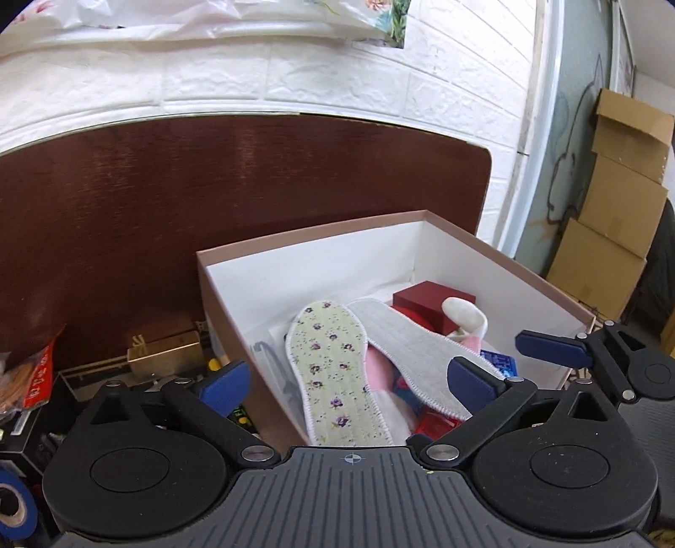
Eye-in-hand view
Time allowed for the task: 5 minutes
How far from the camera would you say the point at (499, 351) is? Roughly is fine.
37 centimetres

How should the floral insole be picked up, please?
Grip it gently by its edge

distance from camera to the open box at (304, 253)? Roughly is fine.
33 centimetres

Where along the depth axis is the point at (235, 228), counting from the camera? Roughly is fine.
28 centimetres

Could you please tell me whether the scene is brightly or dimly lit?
Fairly brightly lit

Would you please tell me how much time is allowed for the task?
The time allowed for the task is 5 minutes.

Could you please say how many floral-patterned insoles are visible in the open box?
There is one floral-patterned insole visible.

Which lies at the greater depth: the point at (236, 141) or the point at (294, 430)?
the point at (236, 141)

